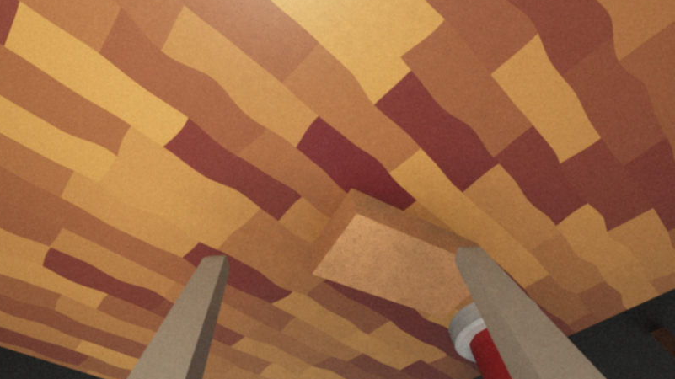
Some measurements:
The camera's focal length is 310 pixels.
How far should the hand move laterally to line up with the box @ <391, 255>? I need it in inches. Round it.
Maybe 2 inches to the right.
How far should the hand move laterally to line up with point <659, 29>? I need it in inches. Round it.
Maybe 7 inches to the right.
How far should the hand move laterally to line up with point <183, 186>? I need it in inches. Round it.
Maybe 4 inches to the left.
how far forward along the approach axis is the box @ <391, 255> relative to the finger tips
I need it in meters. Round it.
0.07 meters along the approach axis.
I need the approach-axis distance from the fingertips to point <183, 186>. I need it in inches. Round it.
About 4 inches along the axis.
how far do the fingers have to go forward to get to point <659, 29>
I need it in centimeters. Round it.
Point <659, 29> is 10 centimeters ahead.
